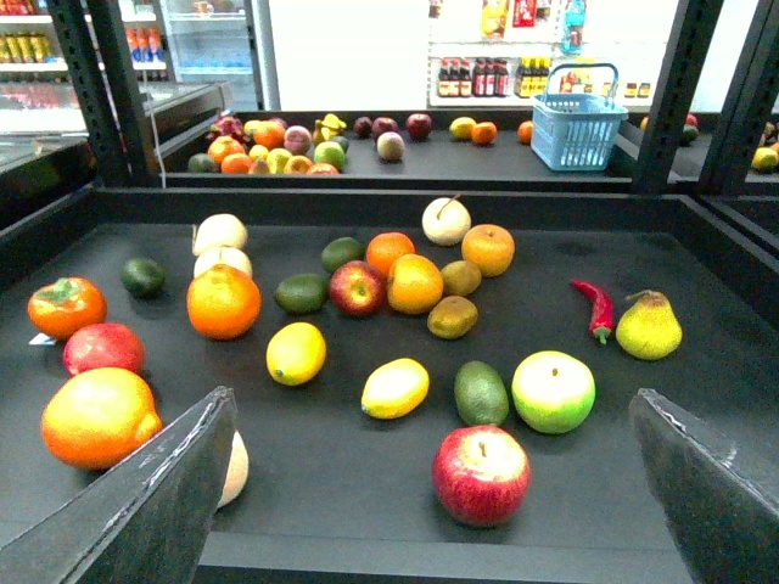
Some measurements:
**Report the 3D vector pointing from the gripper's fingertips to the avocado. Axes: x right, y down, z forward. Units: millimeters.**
90, 81, 424

